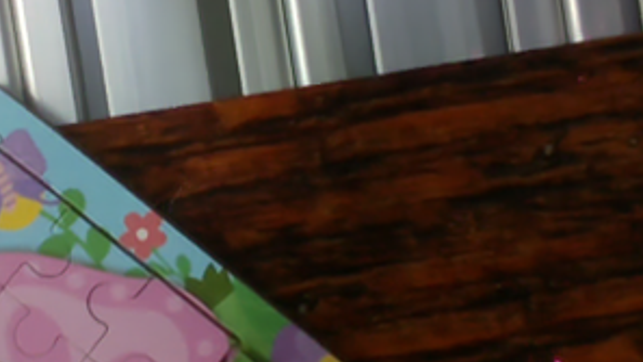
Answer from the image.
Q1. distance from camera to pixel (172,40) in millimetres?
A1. 281

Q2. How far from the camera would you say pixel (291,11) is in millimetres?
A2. 284

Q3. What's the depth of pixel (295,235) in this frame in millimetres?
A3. 286

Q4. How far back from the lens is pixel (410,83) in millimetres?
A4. 286

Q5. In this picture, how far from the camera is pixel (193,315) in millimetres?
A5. 279

